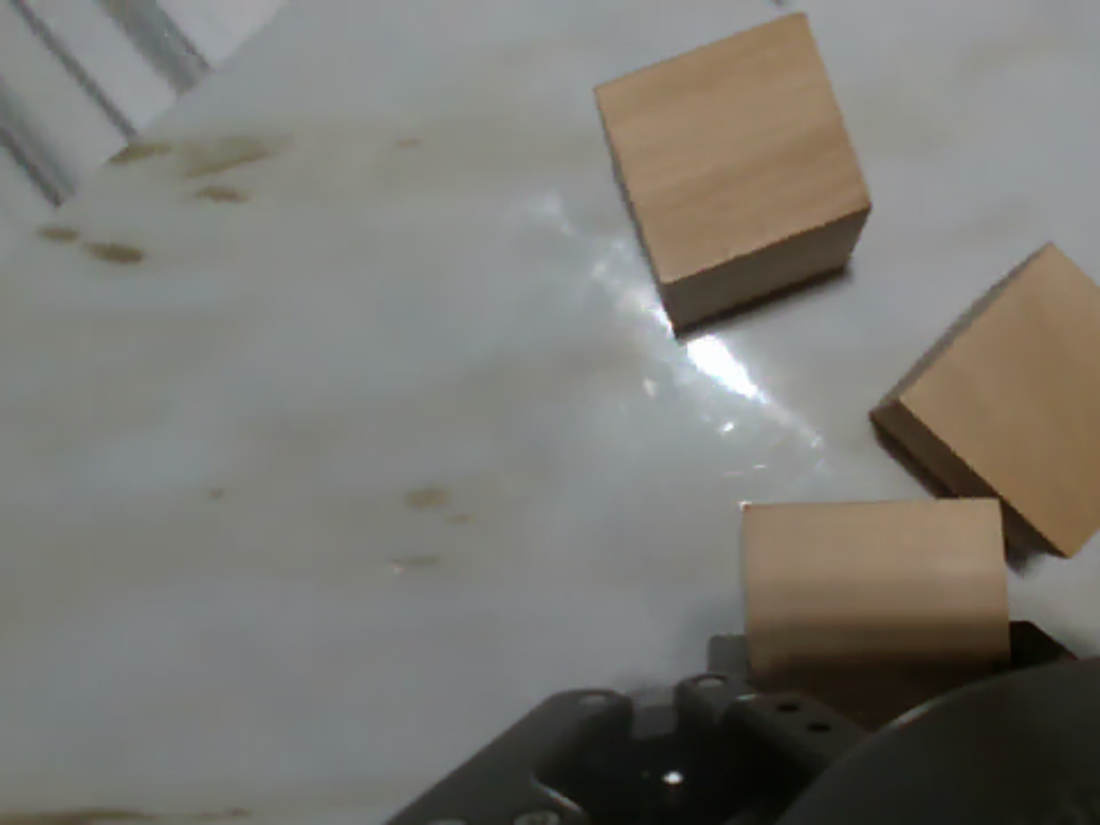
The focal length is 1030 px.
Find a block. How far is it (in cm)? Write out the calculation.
Location: (720, 118)
Edges: (631, 209), (845, 133)
Apparent span = sqrt((845 - 631)**2 + (209 - 133)**2) = 227 px
Real span ~ 5.0 cm
Distance from the camera = focal length * real span / apparent span = 1030 * 5.0 / 227 = 22.7 cm
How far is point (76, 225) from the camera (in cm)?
28.3
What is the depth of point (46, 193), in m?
0.28
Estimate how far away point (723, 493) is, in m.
0.27
